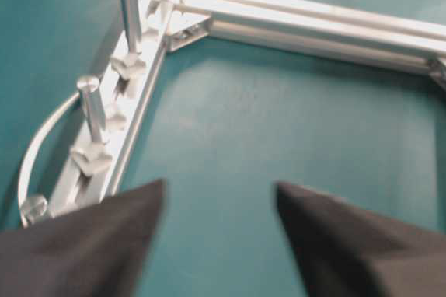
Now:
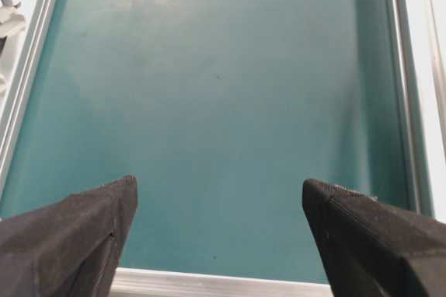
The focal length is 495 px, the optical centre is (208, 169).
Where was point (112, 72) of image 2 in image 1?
[188, 213]
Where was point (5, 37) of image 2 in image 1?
[91, 174]
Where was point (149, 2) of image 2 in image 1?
[229, 141]
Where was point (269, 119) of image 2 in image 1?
hidden
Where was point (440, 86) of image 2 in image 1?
out of view
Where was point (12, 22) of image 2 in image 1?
[100, 161]
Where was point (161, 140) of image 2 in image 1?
[232, 294]
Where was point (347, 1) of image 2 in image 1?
[428, 158]
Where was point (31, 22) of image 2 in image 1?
[117, 161]
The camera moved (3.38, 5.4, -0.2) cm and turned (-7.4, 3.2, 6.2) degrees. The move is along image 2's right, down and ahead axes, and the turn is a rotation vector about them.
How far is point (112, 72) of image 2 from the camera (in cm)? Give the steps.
In image 1: (188, 213)
Lens distortion: small
Corrected for the turn = (188, 213) rotated by (7.4, -3.2, -6.2) degrees = (162, 152)
Shift in y = 152 - 72 = 80 px
Pixels from centre = 152 - 169 = -17 px
Depth = (focal length × move down - pixels from centre × move ahead) / shift = (495 × 5.4 - (-17) × (-0.2)) / 80 = (2673 - 3.4) / 80 = 2669.6 / 80 = 33.4 cm
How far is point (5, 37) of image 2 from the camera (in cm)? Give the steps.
In image 1: (91, 174)
Lens distortion: small
Corrected for the turn = (91, 174) rotated by (7.4, -3.2, -6.2) degrees = (58, 124)
Shift in y = 124 - 37 = 87 px
Pixels from centre = 124 - 169 = -45 px
Depth = (focal length × move down - pixels from centre × move ahead) / shift = (495 × 5.4 - (-45) × (-0.2)) / 87 = (2673 - 9) / 87 = 2664 / 87 = 30.6 cm
